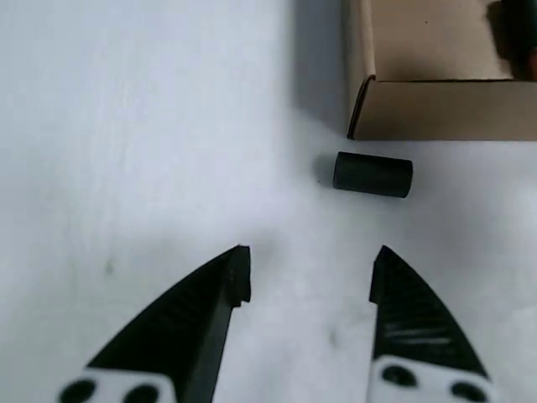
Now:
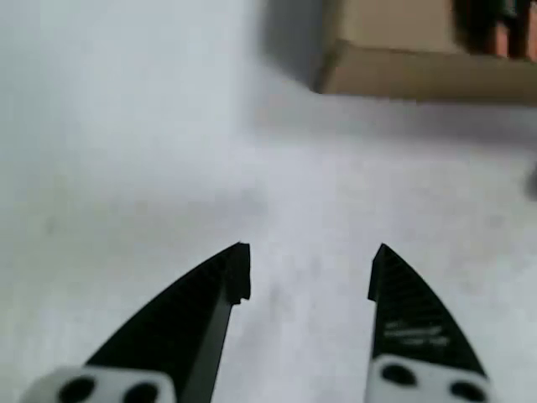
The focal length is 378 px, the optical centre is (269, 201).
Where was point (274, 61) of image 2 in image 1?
[307, 114]
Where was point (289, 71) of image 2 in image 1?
[321, 122]
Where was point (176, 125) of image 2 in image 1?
[212, 176]
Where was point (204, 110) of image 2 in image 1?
[239, 160]
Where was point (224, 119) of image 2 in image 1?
[259, 168]
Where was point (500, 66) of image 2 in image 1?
out of view
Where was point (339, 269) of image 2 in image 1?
hidden
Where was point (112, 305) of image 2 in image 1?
hidden
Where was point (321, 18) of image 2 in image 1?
[349, 74]
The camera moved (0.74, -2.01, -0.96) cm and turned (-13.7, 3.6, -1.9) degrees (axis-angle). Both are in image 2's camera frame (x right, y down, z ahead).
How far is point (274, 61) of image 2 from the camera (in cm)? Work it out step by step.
Match in image 1: (307, 114)
Lens distortion: small
Corrected for the turn = (307, 114) rotated by (13.7, -3.6, 1.9) degrees = (290, 13)
Shift in y = 13 - 61 = -48 px
Pixels from centre = 13 - 201 = -188 px
Depth = (focal length * move down - pixels from centre * move ahead) / shift = (378 * (-2.01) - (-188) * (-0.96)) / (-48) = (-759.78 - 180.48) / (-48) = -940.26 / (-48) = 19.6 cm
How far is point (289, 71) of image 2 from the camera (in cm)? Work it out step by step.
Match in image 1: (321, 122)
Lens distortion: small
Corrected for the turn = (321, 122) rotated by (13.7, -3.6, 1.9) degrees = (305, 23)
Shift in y = 23 - 71 = -48 px
Pixels from centre = 23 - 201 = -178 px
Depth = (focal length * move down - pixels from centre * move ahead) / shift = (378 * (-2.01) - (-178) * (-0.96)) / (-48) = (-759.78 - 170.88) / (-48) = -930.66 / (-48) = 19.4 cm
